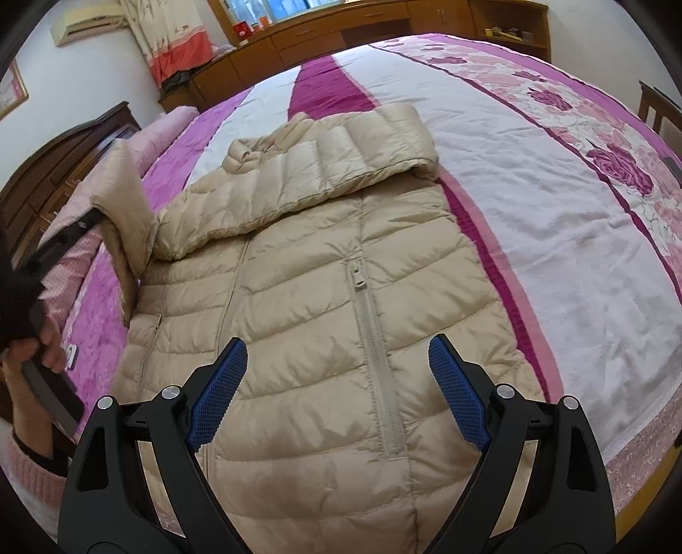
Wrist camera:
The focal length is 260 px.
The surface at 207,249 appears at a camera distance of 12.1 in.
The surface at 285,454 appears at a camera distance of 5.1 in.
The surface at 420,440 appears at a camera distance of 4.5 in.
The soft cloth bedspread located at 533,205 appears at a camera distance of 7.7 in.
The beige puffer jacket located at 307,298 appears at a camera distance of 7.8 in.
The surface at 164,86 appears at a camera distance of 55.6 in.
